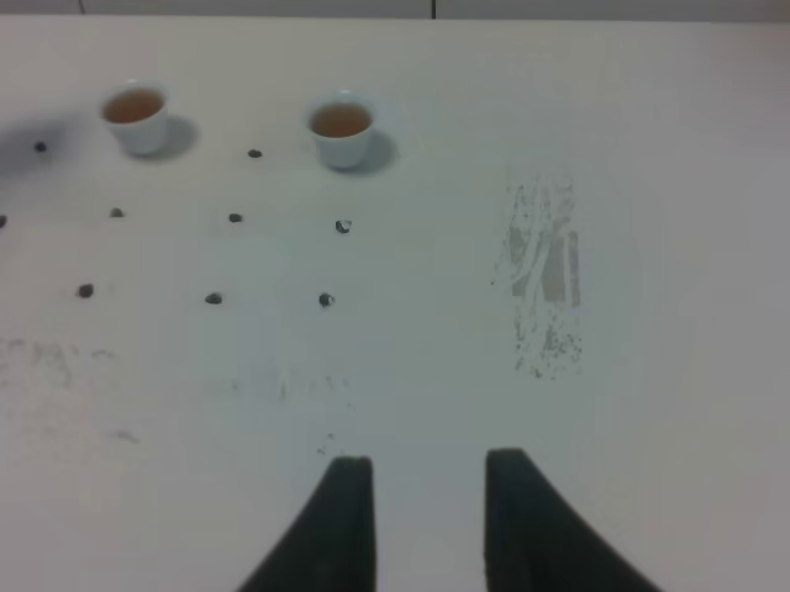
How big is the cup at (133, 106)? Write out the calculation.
Actual size ≈ 5.6 cm
Endpoints: (133, 80), (133, 154)
Size in pixels = 154 - 80 = 74 px
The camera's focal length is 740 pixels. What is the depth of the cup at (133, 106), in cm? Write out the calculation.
Distance = focal length × actual size / size in pixels = 740 × 5.6 / 74 = 56.0 cm
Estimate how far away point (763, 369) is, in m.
0.428
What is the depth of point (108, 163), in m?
0.586
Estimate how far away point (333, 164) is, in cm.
55.8
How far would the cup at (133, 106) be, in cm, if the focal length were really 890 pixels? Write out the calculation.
Distance = focal length × actual size / size in pixels = 890 × 5.6 / 74 = 67.4 cm
